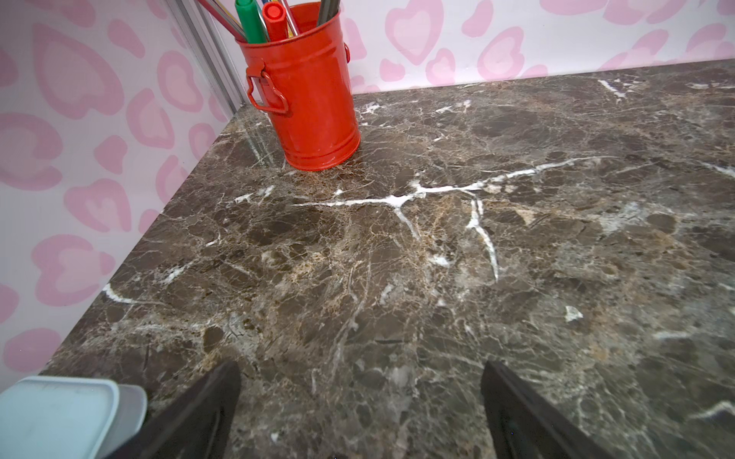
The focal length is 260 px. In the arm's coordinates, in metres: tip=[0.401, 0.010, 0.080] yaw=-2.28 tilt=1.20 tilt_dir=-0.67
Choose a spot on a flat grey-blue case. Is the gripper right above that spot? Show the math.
Flat grey-blue case: at (56, 412)
Going straight down, the gripper lands at: (373, 407)
Gap right in the picture ≈ -0.175 m
Gap up in the picture ≈ -0.003 m
Picture right, in the arm's axes = (cos(yaw), sin(yaw)) = (cos(-2.28), sin(-2.28)) = (-0.651, -0.759)
Picture up, in the arm's axes = (-sin(yaw), cos(yaw)) = (0.759, -0.651)
Move = gap right · picture right + gap up · picture up = -0.175 · (-0.651, -0.759) + (-0.003) · (0.759, -0.651) = (0.112, 0.135) m
Target = tip + move = (0.401, 0.010) + (0.112, 0.135) = (0.513, 0.145) m
Length of the move = √(0.112² + 0.135²) = 0.175 m
Lined up (within 0.02 m)? 0.175 ≥ 0.02, so no
